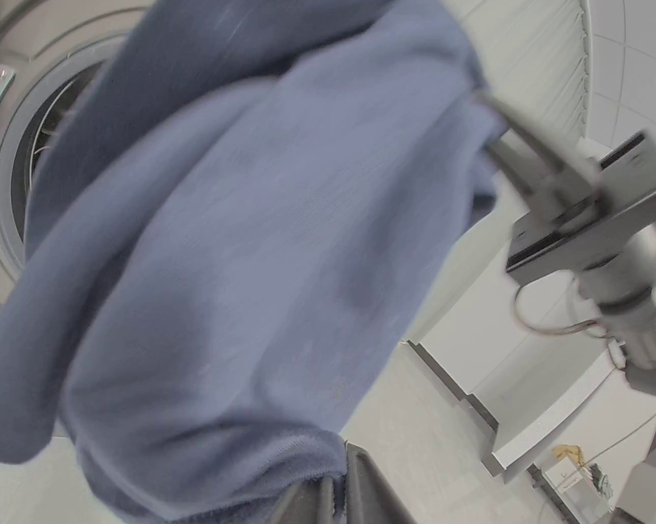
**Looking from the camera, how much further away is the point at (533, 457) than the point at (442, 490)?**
29.3 centimeters

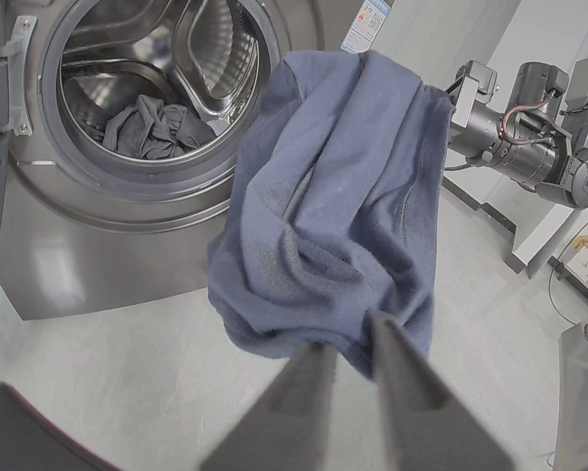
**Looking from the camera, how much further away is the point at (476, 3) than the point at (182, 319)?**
36.3 centimeters

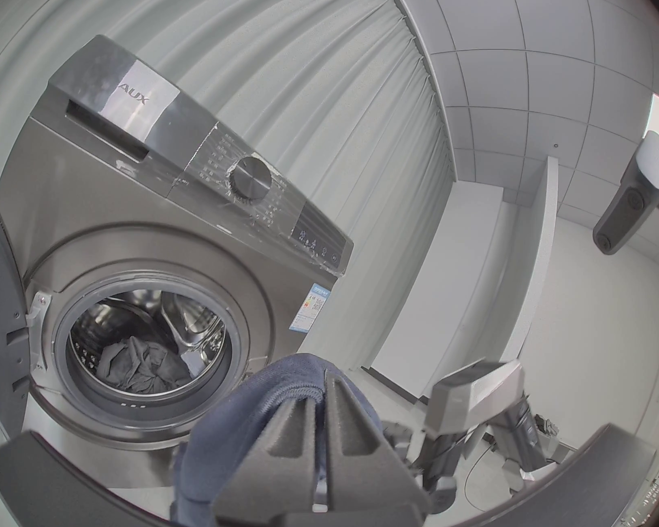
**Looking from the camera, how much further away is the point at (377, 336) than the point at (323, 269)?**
183.1 centimeters

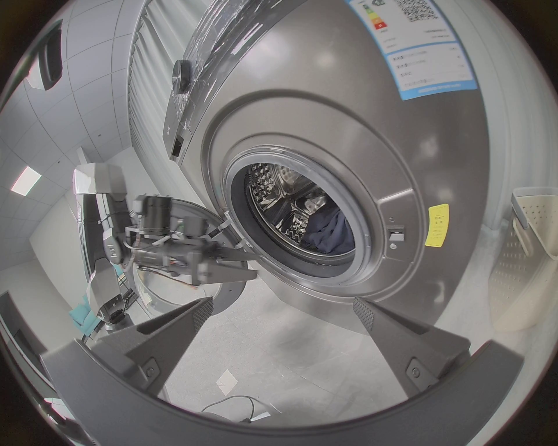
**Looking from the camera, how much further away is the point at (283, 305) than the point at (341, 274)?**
41.0 centimeters

